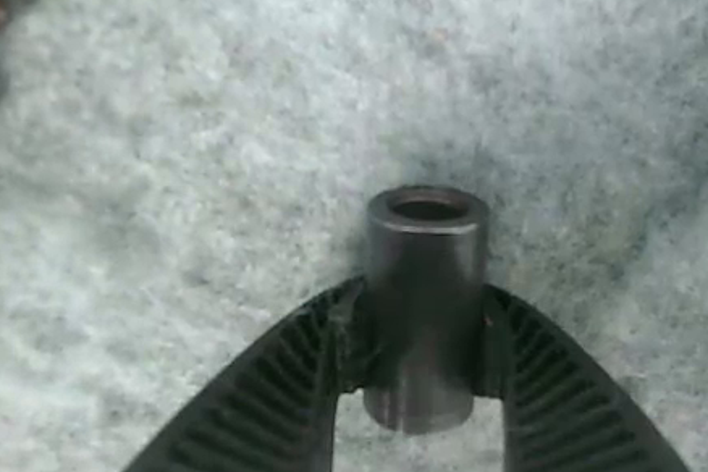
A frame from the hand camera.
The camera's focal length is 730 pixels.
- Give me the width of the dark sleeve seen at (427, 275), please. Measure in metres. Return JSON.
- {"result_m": 0.016}
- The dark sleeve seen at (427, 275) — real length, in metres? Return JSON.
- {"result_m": 0.037}
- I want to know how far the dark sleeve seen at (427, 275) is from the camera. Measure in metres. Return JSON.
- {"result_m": 0.103}
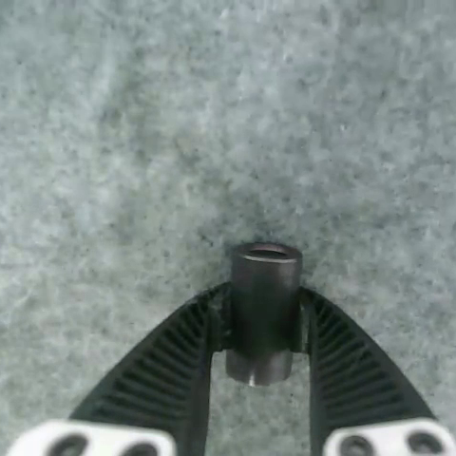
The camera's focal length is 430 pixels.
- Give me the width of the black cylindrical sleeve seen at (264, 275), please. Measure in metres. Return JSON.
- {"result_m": 0.018}
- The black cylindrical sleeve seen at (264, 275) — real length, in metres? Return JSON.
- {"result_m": 0.037}
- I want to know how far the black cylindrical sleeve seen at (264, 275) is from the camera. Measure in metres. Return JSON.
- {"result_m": 0.106}
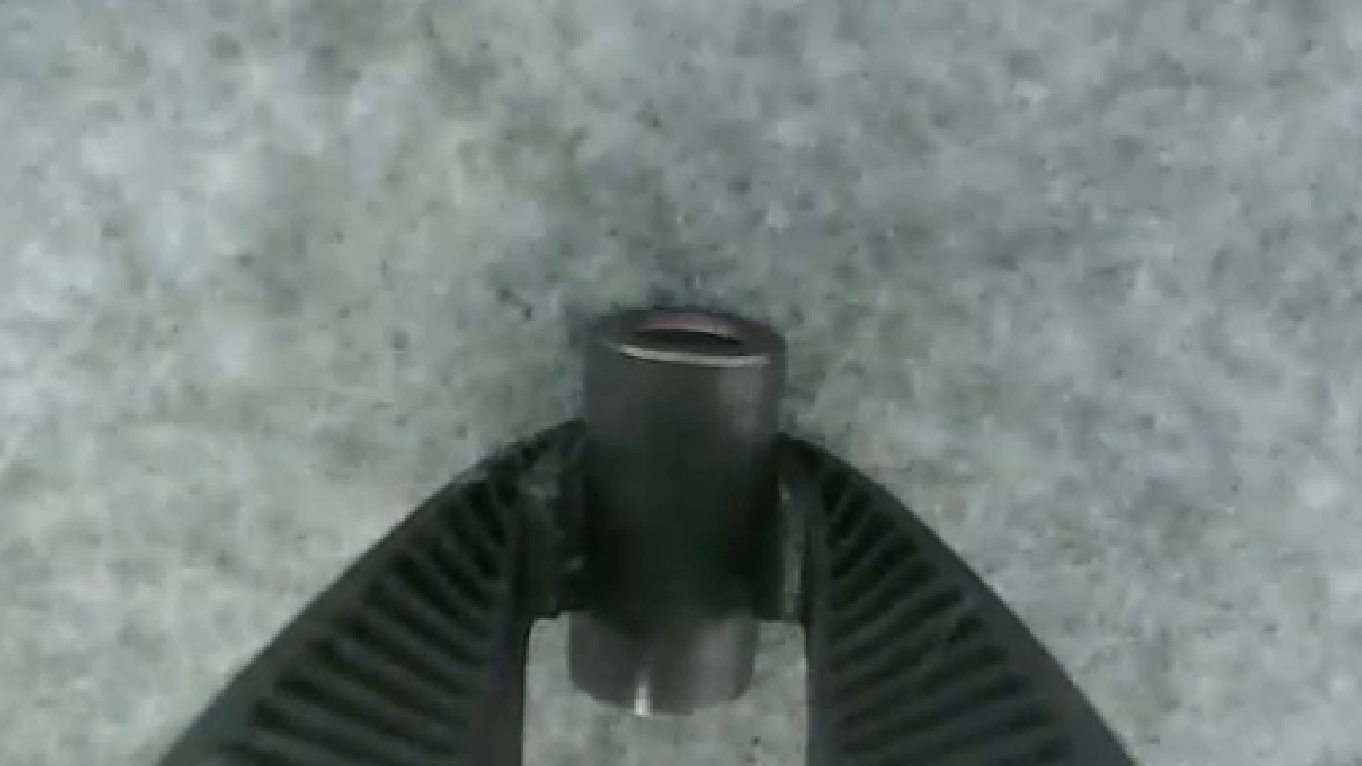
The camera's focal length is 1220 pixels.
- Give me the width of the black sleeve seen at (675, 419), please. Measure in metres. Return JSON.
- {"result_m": 0.018}
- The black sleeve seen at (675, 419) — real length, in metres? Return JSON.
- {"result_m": 0.037}
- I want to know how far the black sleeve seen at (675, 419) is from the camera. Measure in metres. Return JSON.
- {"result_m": 0.106}
